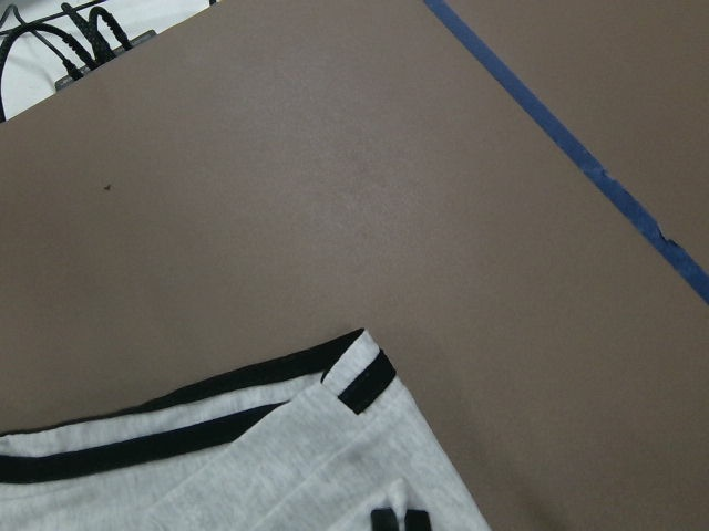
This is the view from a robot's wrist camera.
Prompt: What distance separates the spot at pixel (27, 470) from the camera?
Response: Approx. 23.2 centimeters.

Prompt: What distance separates the spot at pixel (131, 133) from the camera?
Response: Approx. 29.5 centimeters.

Prompt: What distance separates the spot at pixel (536, 511) from the camera?
Response: Approx. 21.1 centimeters.

